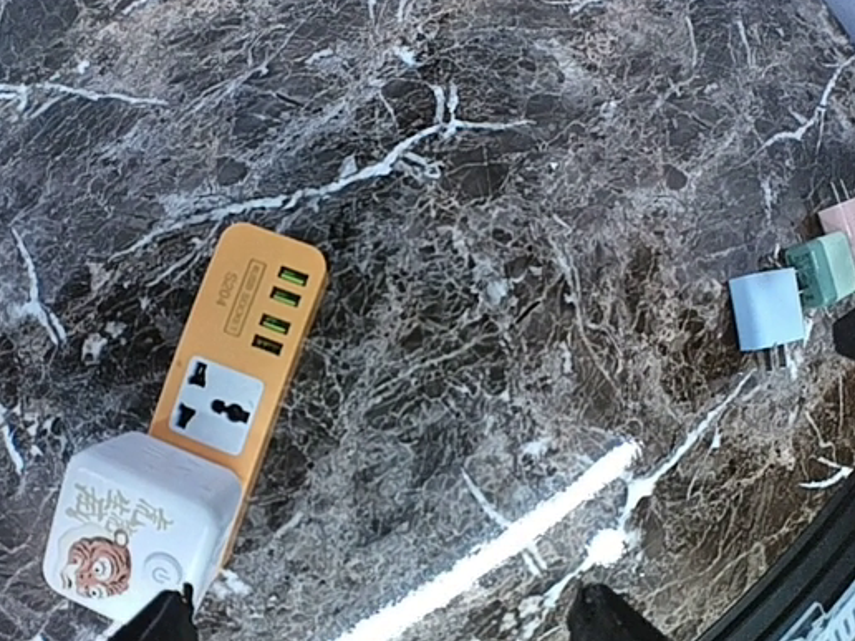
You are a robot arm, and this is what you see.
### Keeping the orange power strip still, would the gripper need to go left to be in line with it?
Yes.

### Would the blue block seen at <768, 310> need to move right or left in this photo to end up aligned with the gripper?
Left.

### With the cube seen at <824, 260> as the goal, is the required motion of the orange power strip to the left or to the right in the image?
Right.

